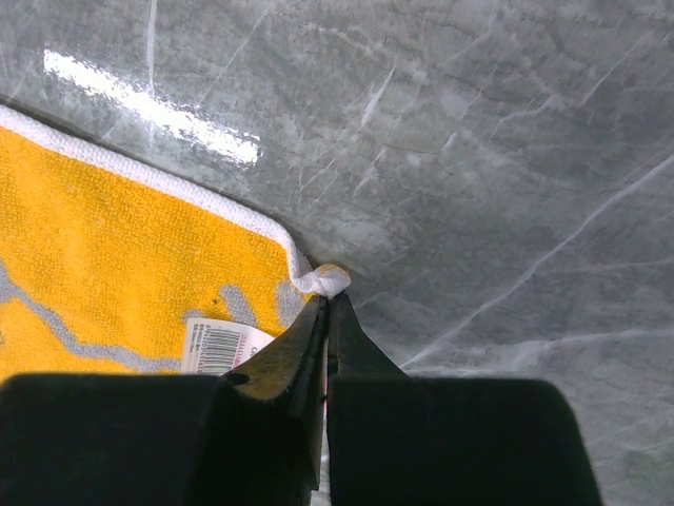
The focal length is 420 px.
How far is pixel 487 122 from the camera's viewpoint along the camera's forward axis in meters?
0.116

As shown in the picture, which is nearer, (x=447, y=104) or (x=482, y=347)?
(x=447, y=104)

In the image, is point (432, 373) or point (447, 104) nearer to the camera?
point (447, 104)

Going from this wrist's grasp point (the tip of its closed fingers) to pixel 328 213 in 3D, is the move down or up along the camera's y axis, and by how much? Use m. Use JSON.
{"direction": "up", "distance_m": 0.031}

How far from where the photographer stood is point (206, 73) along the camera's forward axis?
11.7 centimetres

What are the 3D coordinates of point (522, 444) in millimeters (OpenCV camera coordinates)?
(13, 14, 30)

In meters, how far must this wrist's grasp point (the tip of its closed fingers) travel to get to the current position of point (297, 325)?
0.040

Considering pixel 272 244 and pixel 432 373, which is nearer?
pixel 272 244

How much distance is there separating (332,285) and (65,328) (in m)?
0.117

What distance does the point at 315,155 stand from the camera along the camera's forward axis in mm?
126

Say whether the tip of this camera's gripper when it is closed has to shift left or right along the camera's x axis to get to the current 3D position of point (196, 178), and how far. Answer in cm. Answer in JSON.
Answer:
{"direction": "left", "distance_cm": 4.3}

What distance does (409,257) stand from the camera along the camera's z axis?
0.140m

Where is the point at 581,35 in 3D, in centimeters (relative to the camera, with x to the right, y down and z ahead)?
(6.0, -5.4, 10.3)

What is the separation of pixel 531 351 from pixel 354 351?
0.094 metres

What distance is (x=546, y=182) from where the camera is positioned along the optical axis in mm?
123

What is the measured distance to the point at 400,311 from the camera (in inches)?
5.94

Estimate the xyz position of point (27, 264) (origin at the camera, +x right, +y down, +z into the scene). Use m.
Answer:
(-0.120, 0.005, 0.155)

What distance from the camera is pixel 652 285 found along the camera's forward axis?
13.5 centimetres

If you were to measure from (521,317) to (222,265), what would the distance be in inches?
4.26

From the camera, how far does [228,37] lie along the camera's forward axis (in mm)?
112

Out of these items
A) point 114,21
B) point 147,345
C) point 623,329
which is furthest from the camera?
point 147,345

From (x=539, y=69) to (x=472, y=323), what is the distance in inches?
3.37

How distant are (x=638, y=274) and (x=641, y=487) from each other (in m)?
0.118

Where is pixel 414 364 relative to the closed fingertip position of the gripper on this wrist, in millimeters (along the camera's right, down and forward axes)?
(33, 26, 13)

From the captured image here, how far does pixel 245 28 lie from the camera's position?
11.0 cm

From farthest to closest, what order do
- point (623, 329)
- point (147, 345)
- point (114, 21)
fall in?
point (147, 345), point (623, 329), point (114, 21)
